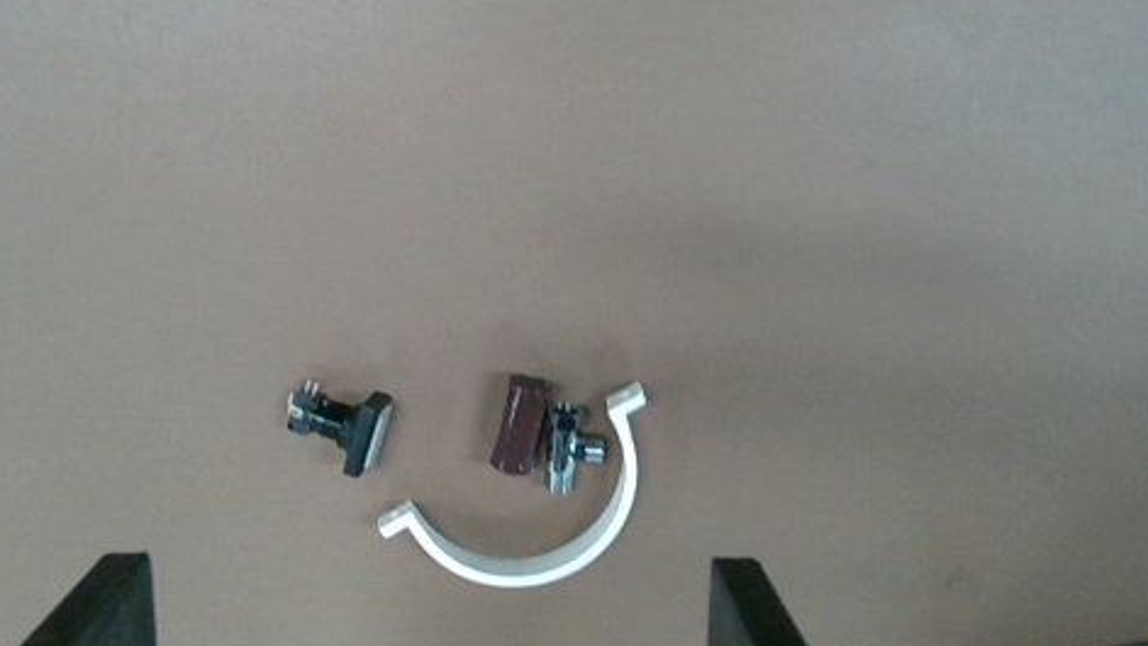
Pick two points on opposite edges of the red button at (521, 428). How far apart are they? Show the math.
True span: about 6.6 cm
Opposite edges: (510, 474), (534, 377)
Apparent span = sqrt((534 - 510)^2 + (474 - 377)^2) = 100 px
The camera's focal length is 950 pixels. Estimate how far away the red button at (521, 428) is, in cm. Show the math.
Depth = focal length * true span / apparent span = 950 * 6.6 / 100 = 62.7 cm
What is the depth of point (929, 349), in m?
0.633
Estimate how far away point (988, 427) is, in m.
0.644
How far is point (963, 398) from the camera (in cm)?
64.0
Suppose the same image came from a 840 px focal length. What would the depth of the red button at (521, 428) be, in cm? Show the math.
Depth = focal length * true span / apparent span = 840 * 6.6 / 100 = 55.4 cm
